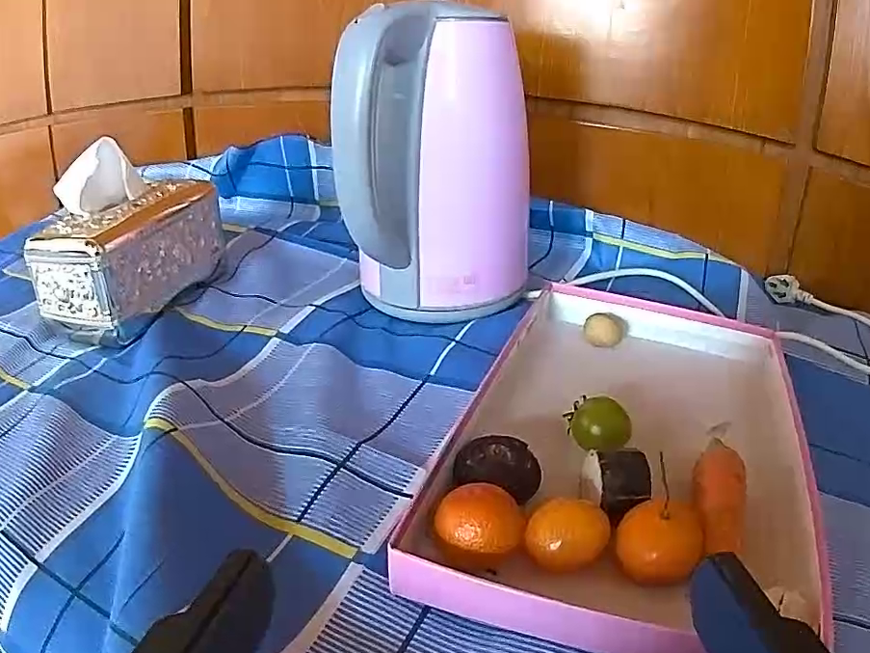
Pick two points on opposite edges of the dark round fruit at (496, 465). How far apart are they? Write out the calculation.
Real size: about 4.3 cm
Edge pixels: (455, 456), (541, 476)
Apparent size = sqrt((541 - 455)^2 + (476 - 456)^2) = 88 px
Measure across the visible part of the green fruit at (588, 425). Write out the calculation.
Real size: about 3.6 cm
Edge pixels: (566, 429), (630, 419)
Apparent size = sqrt((630 - 566)^2 + (429 - 419)^2) = 65 px
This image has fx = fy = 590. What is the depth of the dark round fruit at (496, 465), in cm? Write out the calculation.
Depth = focal length * real size / apparent size = 590 * 4.3 / 88 = 28.8 cm
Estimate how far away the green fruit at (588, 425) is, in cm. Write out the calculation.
Depth = focal length * real size / apparent size = 590 * 3.6 / 65 = 32.7 cm
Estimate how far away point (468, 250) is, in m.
0.429
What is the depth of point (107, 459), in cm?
30.5
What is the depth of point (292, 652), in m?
0.211
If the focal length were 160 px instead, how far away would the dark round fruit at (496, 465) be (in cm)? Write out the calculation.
Depth = focal length * real size / apparent size = 160 * 4.3 / 88 = 7.8 cm
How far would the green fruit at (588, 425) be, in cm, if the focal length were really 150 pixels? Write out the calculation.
Depth = focal length * real size / apparent size = 150 * 3.6 / 65 = 8.3 cm
